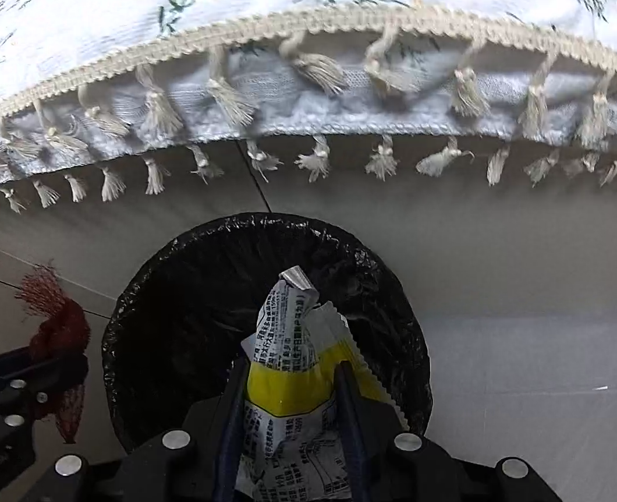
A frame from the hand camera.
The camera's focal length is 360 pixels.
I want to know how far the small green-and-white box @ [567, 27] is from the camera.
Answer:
No small green-and-white box in view, so I can't say.
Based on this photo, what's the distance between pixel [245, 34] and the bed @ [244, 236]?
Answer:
I don't see the bed anywhere in the frame.
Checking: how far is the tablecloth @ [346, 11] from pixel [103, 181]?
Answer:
0.170 meters
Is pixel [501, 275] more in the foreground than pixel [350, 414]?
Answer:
Nope
